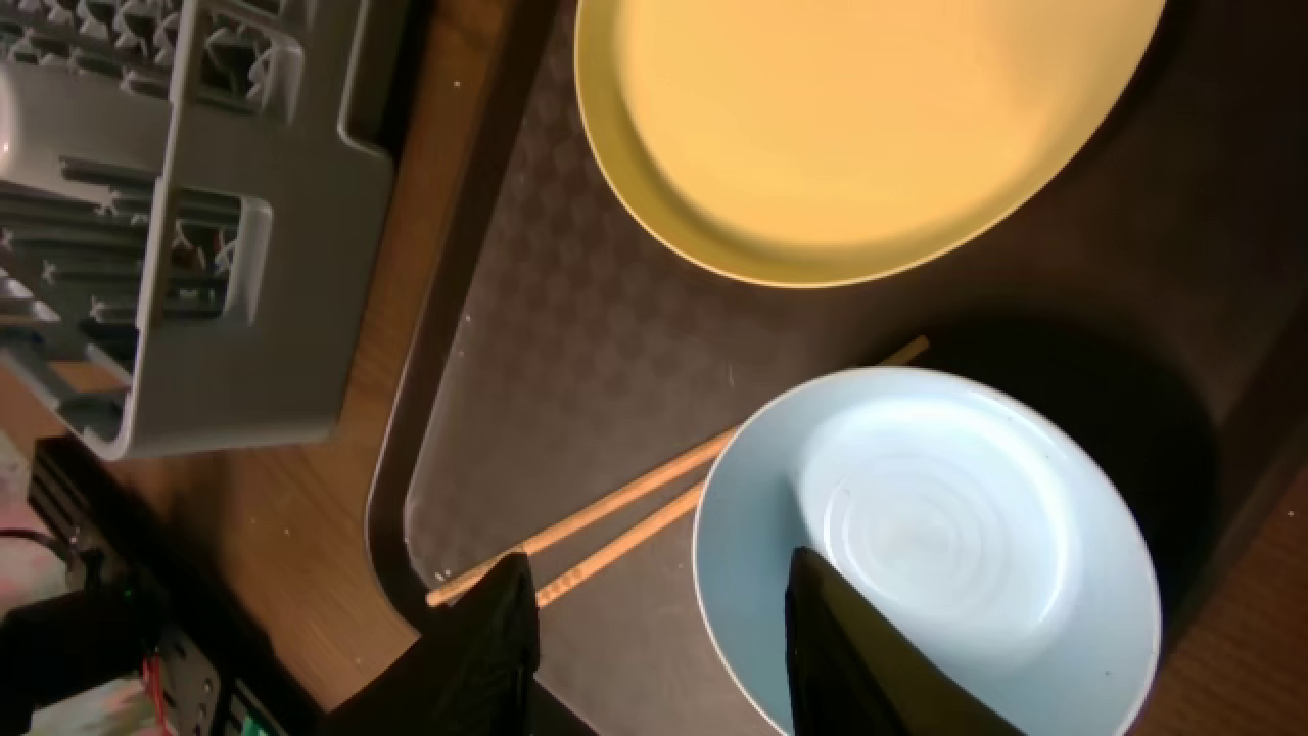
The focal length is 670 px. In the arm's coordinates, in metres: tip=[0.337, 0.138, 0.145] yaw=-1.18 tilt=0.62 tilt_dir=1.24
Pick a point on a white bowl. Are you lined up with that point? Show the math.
White bowl: pixel (892, 469)
Spot straight below the gripper: (856, 458)
Gap right in the image ≈ 0.012 m
Gap up in the image ≈ -0.003 m
Image right, in the arm's axes = (cos(yaw), sin(yaw)) = (cos(-1.18), sin(-1.18)) = (0.381, -0.925)
Image up, in the arm's axes = (-sin(yaw), cos(yaw)) = (0.925, 0.381)
Move = gap right · image right + gap up · image up = 0.012 · (0.381, -0.925) + (-0.003) · (0.925, 0.381) = (0.002, -0.012) m
New position = tip + move = (0.337, 0.138) + (0.002, -0.012) = (0.339, 0.126) m
Length of the move = √(0.002² + (-0.012)²) = 0.012 m
Lined up (within 0.02 m)? 0.012 < 0.02, so yes
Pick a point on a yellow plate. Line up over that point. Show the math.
Yellow plate: pixel (824, 133)
Spot straight below the gripper: (856, 458)
Gap right in the image ≈ -0.013 m
Gap up in the image ≈ 0.111 m
Image right, in the arm's axes = (cos(yaw), sin(yaw)) = (cos(-1.18), sin(-1.18)) = (0.381, -0.925)
Image up, in the arm's axes = (-sin(yaw), cos(yaw)) = (0.925, 0.381)
Move = gap right · image right + gap up · image up = -0.013 · (0.381, -0.925) + 0.111 · (0.925, 0.381) = (0.098, 0.054) m
New position = tip + move = (0.337, 0.138) + (0.098, 0.054) = (0.435, 0.192) m
Length of the move = √(0.098² + 0.054²) = 0.112 m
Lined up before the move (within 0.02 m)? 0.112 ≥ 0.02, so no
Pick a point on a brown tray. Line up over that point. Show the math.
Brown tray: pixel (1118, 307)
Spot straight below the gripper: (856, 458)
Gap right in the image ≈ 0.073 m
Gap up in the image ≈ 0.050 m
Image right, in the arm's axes = (cos(yaw), sin(yaw)) = (cos(-1.18), sin(-1.18)) = (0.381, -0.925)
Image up, in the arm's axes = (-sin(yaw), cos(yaw)) = (0.925, 0.381)
Move = gap right · image right + gap up · image up = 0.073 · (0.381, -0.925) + 0.050 · (0.925, 0.381) = (0.074, -0.048) m
New position = tip + move = (0.337, 0.138) + (0.074, -0.048) = (0.411, 0.090) m
Length of the move = √(0.074² + (-0.048)²) = 0.088 m
Lined up before the move (within 0.02 m)? 0.088 ≥ 0.02, so no
